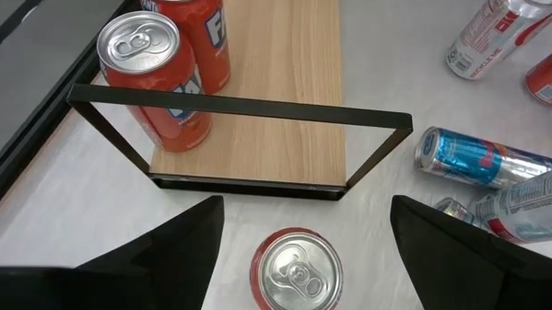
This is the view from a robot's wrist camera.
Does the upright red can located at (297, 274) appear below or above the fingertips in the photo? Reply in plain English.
The upright red can located at (297, 274) appears below the fingertips in the photo.
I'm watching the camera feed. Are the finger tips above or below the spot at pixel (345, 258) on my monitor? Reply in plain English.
The finger tips appear above the spot at pixel (345, 258) in the 2D image.
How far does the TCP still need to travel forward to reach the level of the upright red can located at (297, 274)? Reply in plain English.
The approach-axis offset between the TCP and the upright red can located at (297, 274) is 0.056 meters.
